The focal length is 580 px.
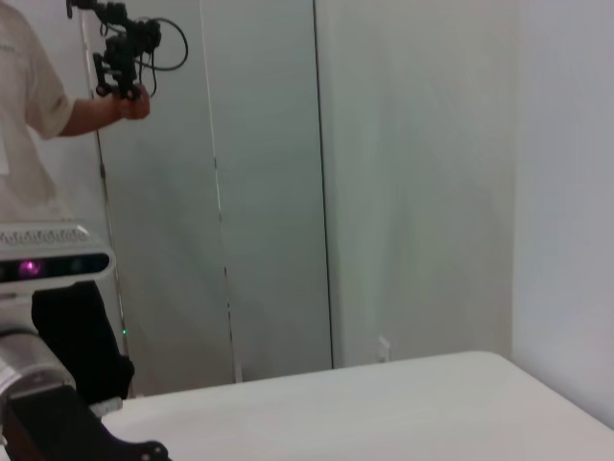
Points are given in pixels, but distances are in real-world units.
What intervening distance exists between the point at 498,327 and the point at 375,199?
1.969 ft

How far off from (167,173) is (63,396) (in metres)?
1.630

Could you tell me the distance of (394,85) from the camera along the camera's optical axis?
135.6 centimetres

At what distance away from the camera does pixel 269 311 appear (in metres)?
2.079

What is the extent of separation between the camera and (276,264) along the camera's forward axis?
2.048m

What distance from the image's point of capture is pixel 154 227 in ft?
6.414

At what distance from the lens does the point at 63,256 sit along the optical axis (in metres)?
0.378

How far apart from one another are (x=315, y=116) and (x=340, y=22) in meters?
0.374

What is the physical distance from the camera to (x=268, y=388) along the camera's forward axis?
0.742 m

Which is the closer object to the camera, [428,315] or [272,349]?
[428,315]

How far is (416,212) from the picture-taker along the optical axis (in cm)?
130.8

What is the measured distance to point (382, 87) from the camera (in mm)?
1426

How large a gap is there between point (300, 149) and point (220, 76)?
0.354 metres

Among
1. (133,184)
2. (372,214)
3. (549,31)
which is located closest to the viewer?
(549,31)

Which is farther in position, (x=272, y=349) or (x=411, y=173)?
(x=272, y=349)

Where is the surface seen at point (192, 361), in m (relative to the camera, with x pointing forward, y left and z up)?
(2.071, 0.429, -0.459)

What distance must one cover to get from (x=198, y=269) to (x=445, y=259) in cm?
105.6

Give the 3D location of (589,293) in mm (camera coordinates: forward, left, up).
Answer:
(645, -303, -67)

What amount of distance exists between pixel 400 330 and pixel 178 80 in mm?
1070

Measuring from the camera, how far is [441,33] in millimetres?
1121

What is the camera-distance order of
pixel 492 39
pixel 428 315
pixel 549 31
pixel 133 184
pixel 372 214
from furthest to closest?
1. pixel 133 184
2. pixel 372 214
3. pixel 428 315
4. pixel 492 39
5. pixel 549 31

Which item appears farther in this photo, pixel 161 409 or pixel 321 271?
pixel 321 271

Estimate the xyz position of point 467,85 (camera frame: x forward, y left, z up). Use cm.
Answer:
(105.2, -27.8, 26.3)
